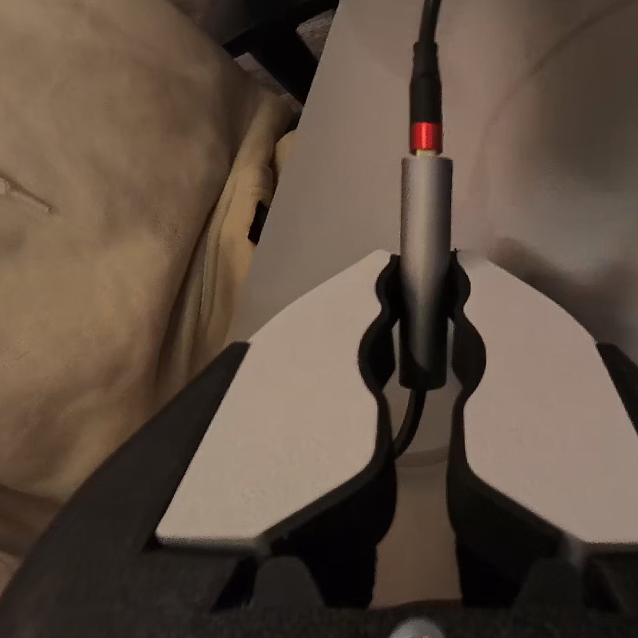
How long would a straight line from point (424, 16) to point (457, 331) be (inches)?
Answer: ~2.9 in
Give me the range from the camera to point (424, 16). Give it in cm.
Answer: 11.3 cm, roughly.
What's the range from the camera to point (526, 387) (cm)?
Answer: The camera is 8.0 cm from point (526, 387).
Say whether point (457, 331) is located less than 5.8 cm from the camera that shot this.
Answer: Nope.
